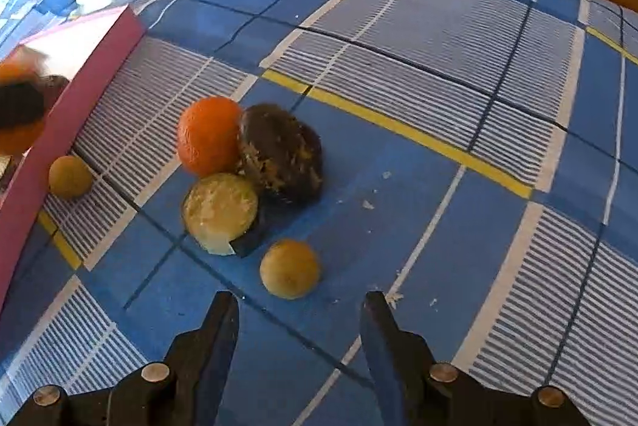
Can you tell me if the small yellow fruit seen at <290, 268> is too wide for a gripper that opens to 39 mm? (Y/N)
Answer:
N
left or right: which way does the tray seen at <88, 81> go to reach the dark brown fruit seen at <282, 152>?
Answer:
Right
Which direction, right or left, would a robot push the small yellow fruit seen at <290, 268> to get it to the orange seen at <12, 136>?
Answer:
Left
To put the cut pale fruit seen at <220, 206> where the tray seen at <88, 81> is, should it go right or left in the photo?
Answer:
Left
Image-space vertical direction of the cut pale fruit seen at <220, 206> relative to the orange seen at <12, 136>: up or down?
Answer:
Down
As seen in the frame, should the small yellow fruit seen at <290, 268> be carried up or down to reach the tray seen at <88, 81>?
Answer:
Up
